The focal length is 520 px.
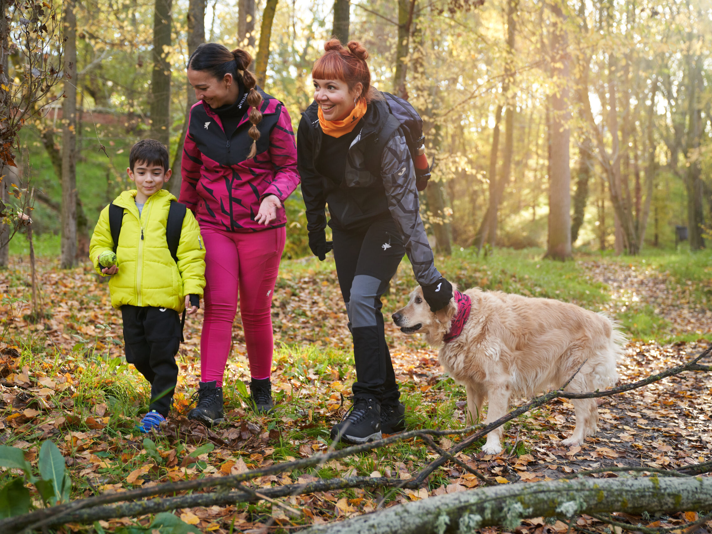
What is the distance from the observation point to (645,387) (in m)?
5.77

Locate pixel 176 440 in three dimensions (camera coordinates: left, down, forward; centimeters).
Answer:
(106, 102, 307)

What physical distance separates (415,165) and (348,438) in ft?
6.07

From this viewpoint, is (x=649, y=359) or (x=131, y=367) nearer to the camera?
(x=131, y=367)

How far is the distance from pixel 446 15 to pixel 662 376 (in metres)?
11.2

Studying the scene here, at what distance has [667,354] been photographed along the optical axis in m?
7.31

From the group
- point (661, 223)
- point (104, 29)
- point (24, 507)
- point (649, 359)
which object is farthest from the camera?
point (661, 223)

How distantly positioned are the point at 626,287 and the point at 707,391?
8773 mm

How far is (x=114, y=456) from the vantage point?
283cm

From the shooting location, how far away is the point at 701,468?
2560mm

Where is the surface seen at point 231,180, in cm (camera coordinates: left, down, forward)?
(82, -57, 343)

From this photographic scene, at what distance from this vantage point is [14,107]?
3.79m

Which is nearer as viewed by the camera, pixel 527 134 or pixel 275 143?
pixel 275 143

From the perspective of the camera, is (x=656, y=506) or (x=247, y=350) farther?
(x=247, y=350)

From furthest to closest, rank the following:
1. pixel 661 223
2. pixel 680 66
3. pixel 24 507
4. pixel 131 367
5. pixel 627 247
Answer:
pixel 661 223
pixel 680 66
pixel 627 247
pixel 131 367
pixel 24 507

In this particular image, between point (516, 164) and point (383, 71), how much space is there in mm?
17412

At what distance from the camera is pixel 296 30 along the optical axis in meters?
11.7

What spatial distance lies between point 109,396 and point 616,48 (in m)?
13.4

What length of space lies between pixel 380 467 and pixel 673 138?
115 ft

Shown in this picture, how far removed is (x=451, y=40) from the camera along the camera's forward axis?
36.5 ft

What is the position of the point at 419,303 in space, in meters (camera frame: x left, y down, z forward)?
(-0.46, 0.27, 3.73)

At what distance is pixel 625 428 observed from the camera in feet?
14.4

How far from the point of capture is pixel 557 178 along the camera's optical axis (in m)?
16.7
